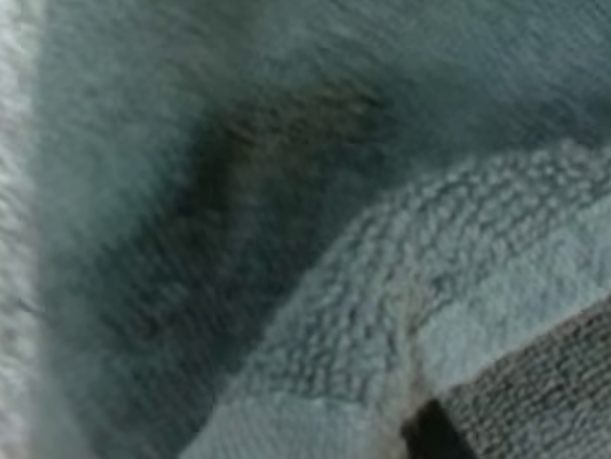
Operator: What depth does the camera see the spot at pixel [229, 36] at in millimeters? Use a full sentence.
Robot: The distance from the camera to the spot at pixel [229, 36] is 105 millimetres.
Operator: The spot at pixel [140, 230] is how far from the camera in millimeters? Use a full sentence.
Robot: The depth of the spot at pixel [140, 230] is 104 millimetres.
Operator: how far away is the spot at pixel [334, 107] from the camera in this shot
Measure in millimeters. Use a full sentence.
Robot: Relative to the camera, the spot at pixel [334, 107] sits at a depth of 111 millimetres.
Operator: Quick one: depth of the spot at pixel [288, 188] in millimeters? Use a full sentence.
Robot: The distance from the camera to the spot at pixel [288, 188] is 111 millimetres.
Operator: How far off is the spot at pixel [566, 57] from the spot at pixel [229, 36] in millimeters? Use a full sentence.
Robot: From the spot at pixel [229, 36] to the spot at pixel [566, 57] it is 52 millimetres.
